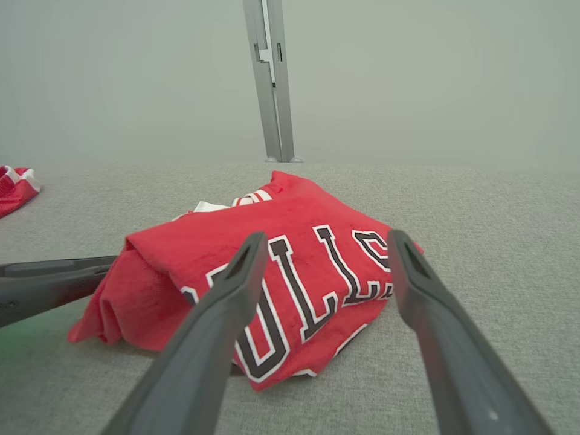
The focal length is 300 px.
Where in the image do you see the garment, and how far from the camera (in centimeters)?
(304,212), 19.4 centimeters

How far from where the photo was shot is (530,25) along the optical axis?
0.52 metres

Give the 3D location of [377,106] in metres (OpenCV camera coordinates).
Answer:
(0.201, -0.254, 0.668)

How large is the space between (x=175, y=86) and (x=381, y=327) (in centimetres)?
75.0

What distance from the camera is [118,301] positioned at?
0.528 ft

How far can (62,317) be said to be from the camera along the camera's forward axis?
0.23 meters

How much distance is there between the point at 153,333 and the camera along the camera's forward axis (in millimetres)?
181

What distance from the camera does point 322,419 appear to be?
159mm

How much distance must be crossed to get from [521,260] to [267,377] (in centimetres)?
22.4

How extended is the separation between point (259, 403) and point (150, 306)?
0.268ft

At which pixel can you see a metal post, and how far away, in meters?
[267,78], 0.688 meters

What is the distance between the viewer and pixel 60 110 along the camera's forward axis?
0.84m

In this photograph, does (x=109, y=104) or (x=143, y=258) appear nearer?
(x=143, y=258)

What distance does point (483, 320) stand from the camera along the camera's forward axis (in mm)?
191

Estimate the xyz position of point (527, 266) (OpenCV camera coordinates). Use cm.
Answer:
(19.5, 4.0, 22.7)

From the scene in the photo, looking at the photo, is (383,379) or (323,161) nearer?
(383,379)

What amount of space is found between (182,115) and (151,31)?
18.9cm

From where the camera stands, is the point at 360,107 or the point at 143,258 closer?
the point at 143,258

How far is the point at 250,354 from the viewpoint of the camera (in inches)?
6.00
